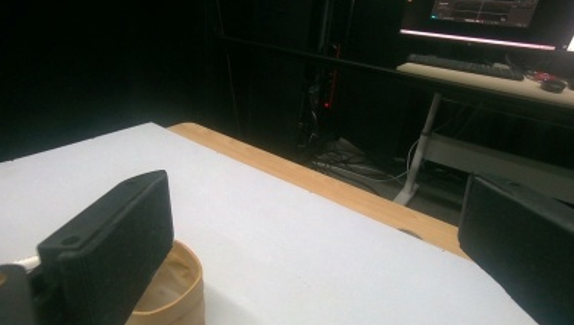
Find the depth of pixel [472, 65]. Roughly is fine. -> About 133 centimeters
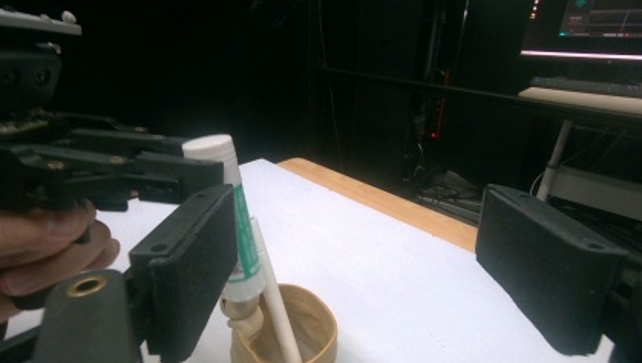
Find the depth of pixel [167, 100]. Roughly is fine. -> About 121 centimeters
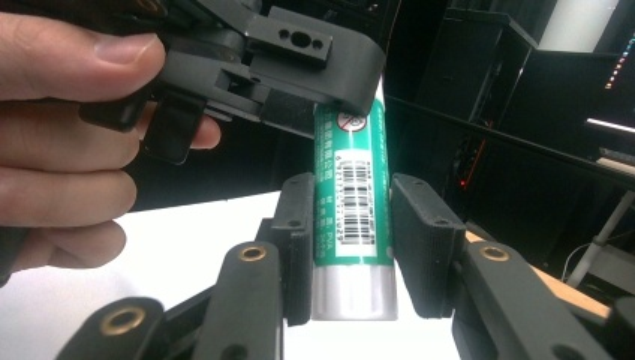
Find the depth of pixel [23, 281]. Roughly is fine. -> About 23 centimeters
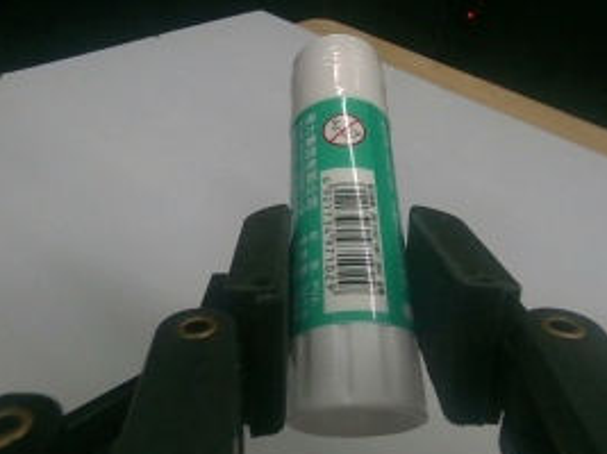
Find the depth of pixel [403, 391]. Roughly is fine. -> About 7 centimeters
